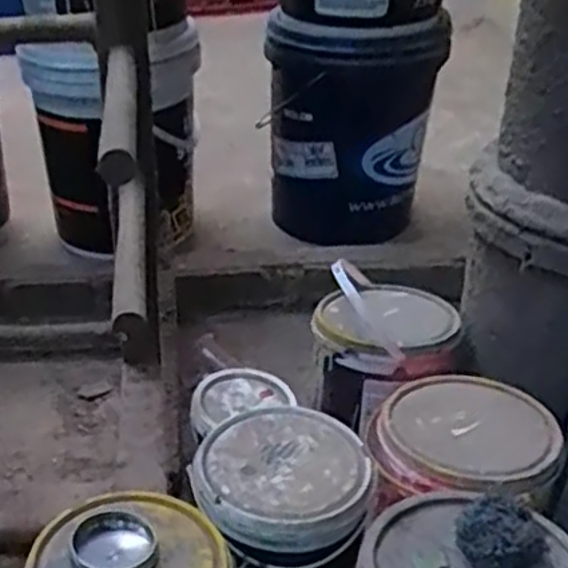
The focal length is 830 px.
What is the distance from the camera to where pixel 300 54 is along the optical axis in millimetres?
1503

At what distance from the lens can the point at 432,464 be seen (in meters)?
0.852

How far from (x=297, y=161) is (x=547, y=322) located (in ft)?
2.235

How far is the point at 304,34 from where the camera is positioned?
1481 mm

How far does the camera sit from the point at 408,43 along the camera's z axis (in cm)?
144.4

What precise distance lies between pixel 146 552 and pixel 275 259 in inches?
33.14

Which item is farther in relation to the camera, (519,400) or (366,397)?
(366,397)

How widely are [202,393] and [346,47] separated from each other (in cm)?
70.2

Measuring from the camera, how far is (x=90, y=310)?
4.779 ft

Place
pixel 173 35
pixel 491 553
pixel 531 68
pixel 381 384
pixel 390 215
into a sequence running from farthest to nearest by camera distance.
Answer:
pixel 390 215
pixel 173 35
pixel 381 384
pixel 531 68
pixel 491 553

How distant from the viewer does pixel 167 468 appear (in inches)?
39.87

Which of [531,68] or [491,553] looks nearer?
[491,553]

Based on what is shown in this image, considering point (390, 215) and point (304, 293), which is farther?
point (390, 215)

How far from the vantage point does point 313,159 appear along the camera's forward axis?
1.585 metres

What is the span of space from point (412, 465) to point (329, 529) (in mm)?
120

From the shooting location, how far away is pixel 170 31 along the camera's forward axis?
1424 mm

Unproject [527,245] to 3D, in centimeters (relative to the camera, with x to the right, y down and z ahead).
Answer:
(26.0, -3.9, 96.5)

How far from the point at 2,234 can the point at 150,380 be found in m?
0.689

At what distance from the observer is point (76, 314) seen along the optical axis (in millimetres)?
1464

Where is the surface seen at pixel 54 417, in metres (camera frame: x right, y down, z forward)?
(-0.351, 0.204, 1.226)

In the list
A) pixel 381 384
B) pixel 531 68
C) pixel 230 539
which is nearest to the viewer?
pixel 230 539

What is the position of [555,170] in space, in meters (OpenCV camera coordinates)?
(0.280, -0.116, 0.941)

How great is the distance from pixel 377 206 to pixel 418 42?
32.2 cm
